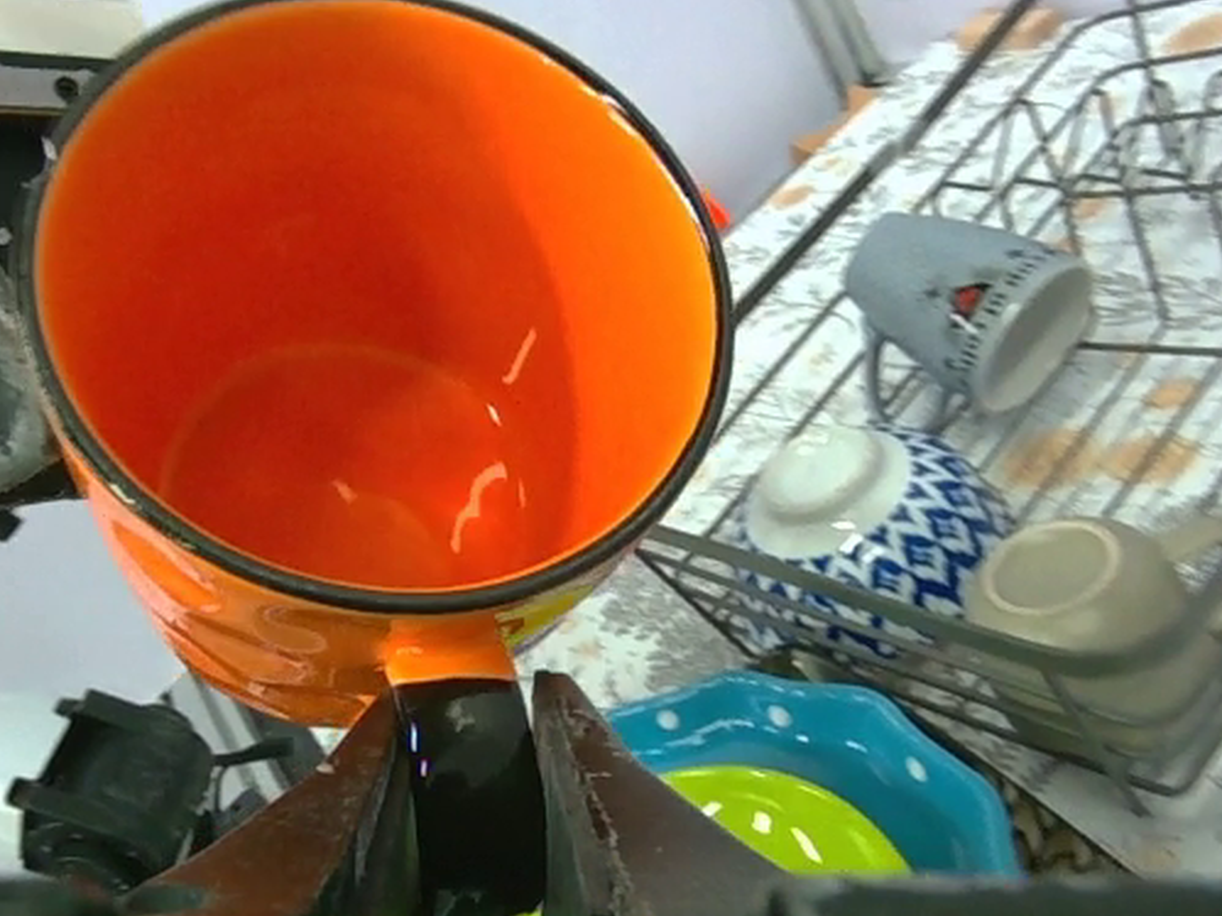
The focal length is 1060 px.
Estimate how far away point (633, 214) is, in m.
0.149
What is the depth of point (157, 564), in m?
0.127
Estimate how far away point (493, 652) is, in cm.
13.0
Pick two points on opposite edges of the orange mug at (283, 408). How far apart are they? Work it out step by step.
True span: about 7.3 cm
Edges: (27, 314), (636, 539)
Apparent span = sqrt((636 - 27)^2 + (539 - 314)^2) = 649 px
